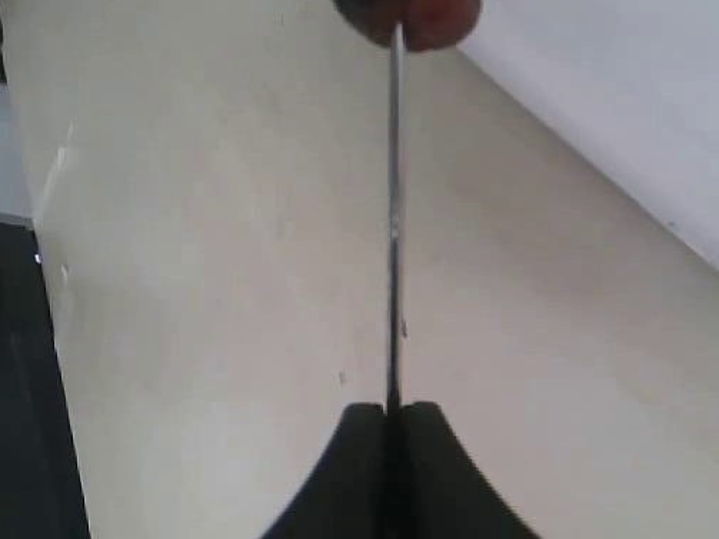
[request] Checking: how far is the surface at (649, 96) from my camera right now?
A: 102 mm B: 172 mm C: 61 mm D: 36 mm
[reply] B
[request] Judge whether the surface at (426, 239) lies more than 300 mm away from the camera.
A: No B: Yes
[reply] A
[request] Please verify whether the lens is less than 210 mm from the surface at (599, 515).
A: No B: Yes
[reply] B
[request] Give the depth of the surface at (209, 225) relative to the camera.
A: 324 mm B: 455 mm
[reply] A
[request] How far from the camera would you say the surface at (386, 260) is?
A: 232 mm B: 108 mm C: 158 mm
[reply] A
[request] i need the depth for the surface at (486, 459)
A: 406 mm B: 189 mm C: 129 mm D: 278 mm
[reply] B
[request] distance from camera to the surface at (199, 298)?
A: 846 mm B: 319 mm C: 196 mm D: 519 mm
[reply] B
[request] How far does the surface at (426, 239) sit from the surface at (199, 298)?
A: 61 mm B: 91 mm C: 40 mm D: 136 mm
[reply] D
